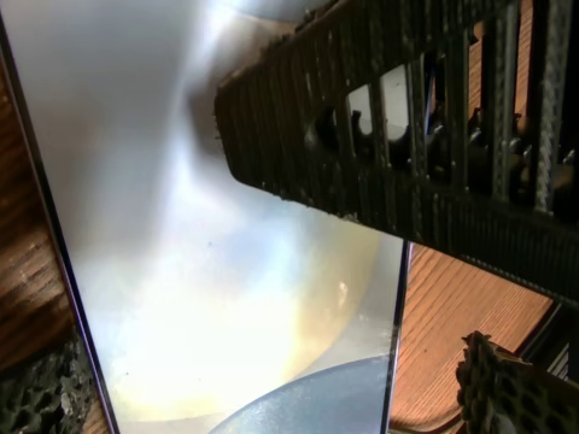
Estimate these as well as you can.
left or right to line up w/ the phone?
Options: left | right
left
